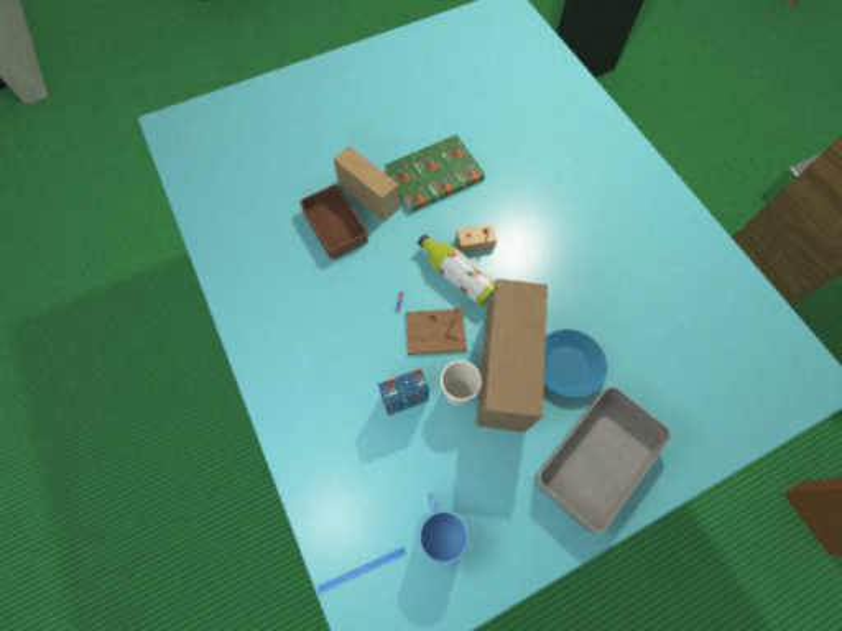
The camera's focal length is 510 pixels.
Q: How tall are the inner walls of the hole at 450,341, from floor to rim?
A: About 0.6 cm.
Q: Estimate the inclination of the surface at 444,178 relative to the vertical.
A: About 90 deg.
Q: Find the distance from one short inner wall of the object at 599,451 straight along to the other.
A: About 24.0 cm.
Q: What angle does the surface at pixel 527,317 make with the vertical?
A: About 90 deg.
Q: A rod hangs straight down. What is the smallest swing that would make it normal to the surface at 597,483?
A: About 0 deg.
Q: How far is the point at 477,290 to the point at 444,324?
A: About 10.2 cm.
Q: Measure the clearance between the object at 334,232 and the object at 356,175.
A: About 2.0 cm.
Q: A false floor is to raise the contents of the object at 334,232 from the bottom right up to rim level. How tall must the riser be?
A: About 3.7 cm.
